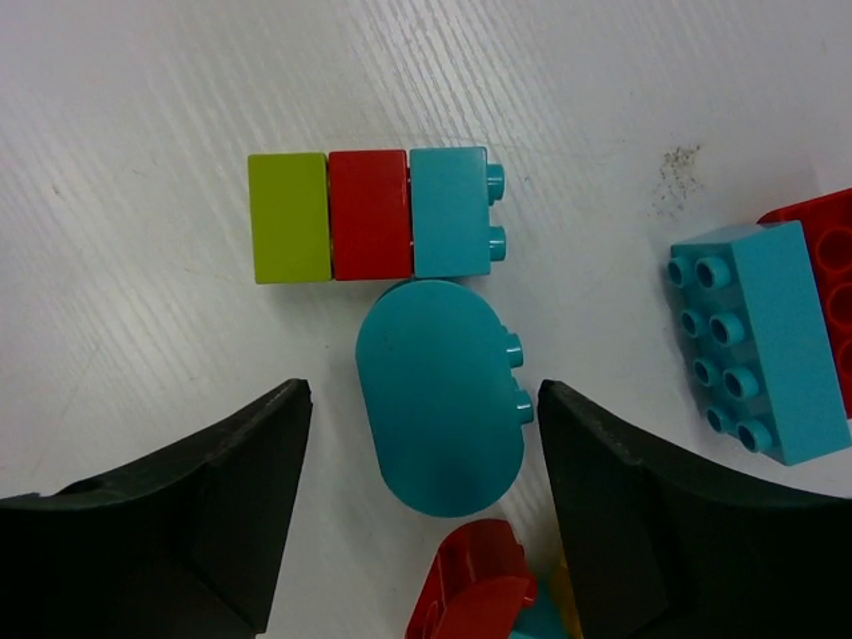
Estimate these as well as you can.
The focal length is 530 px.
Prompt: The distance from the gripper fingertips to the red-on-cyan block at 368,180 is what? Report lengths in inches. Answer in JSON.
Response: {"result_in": 2.3}

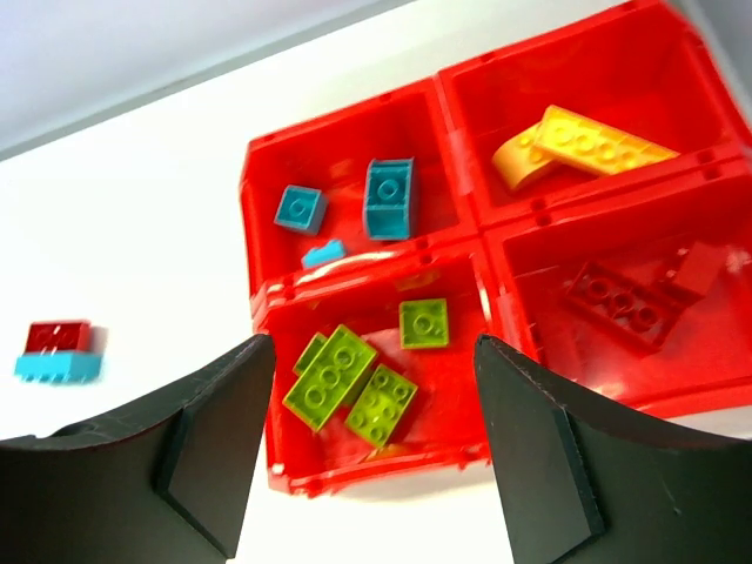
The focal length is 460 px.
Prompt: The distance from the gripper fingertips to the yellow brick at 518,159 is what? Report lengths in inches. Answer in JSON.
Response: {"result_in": 9.4}

